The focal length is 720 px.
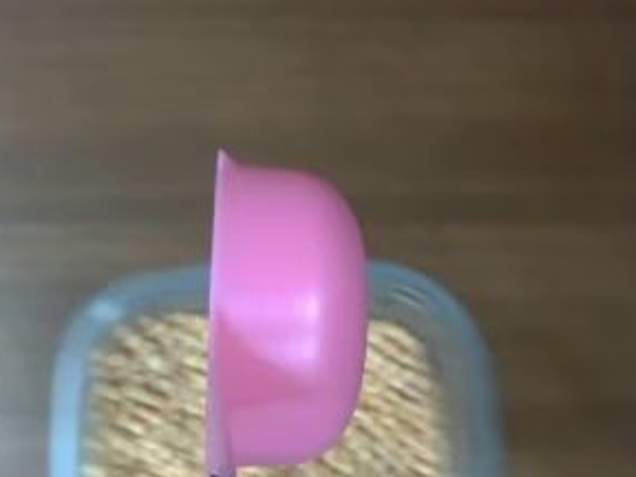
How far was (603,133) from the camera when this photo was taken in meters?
0.378

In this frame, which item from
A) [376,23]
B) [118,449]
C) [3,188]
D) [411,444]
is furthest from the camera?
[376,23]

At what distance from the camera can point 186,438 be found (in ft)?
0.890

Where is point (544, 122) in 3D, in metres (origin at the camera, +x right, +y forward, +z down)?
(0.114, 0.381, -0.059)

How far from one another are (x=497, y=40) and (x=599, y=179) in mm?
93

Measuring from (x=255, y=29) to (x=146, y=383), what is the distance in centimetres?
22.0

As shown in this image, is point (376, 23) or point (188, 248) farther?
point (376, 23)

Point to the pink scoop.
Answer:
(285, 314)

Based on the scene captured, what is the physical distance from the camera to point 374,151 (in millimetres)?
377

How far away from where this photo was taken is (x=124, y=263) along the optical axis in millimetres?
358

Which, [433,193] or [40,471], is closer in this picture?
[40,471]

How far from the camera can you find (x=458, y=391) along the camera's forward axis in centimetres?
27.0

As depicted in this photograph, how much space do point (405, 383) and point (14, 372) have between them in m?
0.190

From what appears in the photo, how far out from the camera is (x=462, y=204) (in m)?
0.366

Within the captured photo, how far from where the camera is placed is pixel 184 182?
1.225ft

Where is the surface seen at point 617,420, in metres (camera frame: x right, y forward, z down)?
(0.131, 0.328, 0.081)

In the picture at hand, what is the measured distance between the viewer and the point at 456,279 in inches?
13.87

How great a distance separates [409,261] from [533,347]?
0.069m
